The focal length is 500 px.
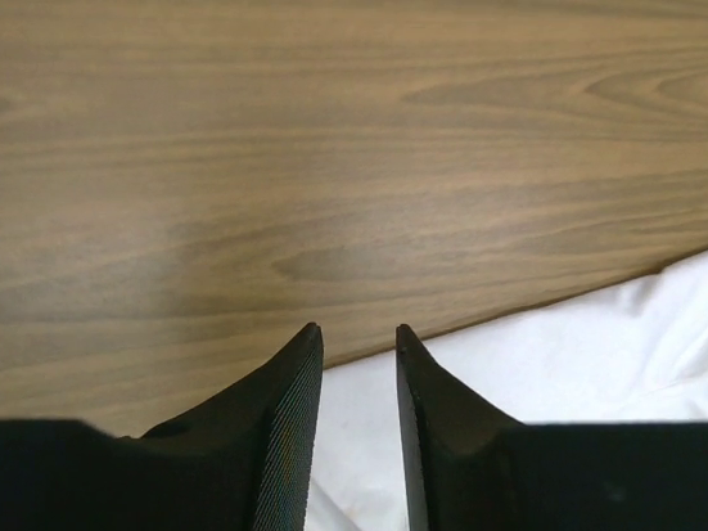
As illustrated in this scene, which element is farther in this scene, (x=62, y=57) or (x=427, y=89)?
(x=427, y=89)

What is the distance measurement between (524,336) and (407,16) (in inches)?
6.17

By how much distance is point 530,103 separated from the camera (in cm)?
23.6

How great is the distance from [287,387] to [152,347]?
12.6 centimetres

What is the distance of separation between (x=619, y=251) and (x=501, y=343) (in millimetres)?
84

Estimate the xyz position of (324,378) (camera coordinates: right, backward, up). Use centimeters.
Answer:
(-1.3, -21.9, -4.9)

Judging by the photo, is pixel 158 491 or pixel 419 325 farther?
pixel 419 325

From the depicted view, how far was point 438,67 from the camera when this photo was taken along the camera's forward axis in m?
0.223

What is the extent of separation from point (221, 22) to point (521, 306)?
0.183 meters

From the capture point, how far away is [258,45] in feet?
0.664

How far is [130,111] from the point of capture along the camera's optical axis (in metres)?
0.192

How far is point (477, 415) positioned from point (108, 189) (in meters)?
0.168

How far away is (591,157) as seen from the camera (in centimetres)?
24.8

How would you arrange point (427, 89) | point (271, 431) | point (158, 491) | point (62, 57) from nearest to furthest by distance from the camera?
1. point (158, 491)
2. point (271, 431)
3. point (62, 57)
4. point (427, 89)

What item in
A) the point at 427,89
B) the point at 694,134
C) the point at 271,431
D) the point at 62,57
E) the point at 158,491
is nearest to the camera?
the point at 158,491

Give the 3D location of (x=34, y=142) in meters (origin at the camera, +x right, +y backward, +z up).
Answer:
(-0.115, -0.185, 0.044)

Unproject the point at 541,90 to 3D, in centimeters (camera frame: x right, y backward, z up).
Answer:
(9.0, -23.7, 8.4)

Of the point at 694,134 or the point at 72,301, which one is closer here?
the point at 72,301

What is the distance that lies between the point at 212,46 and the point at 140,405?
14.4cm

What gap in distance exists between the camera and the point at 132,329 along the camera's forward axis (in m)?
0.199

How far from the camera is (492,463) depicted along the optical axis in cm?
3.6

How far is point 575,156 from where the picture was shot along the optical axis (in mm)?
245

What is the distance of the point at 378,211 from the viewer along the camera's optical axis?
0.221m
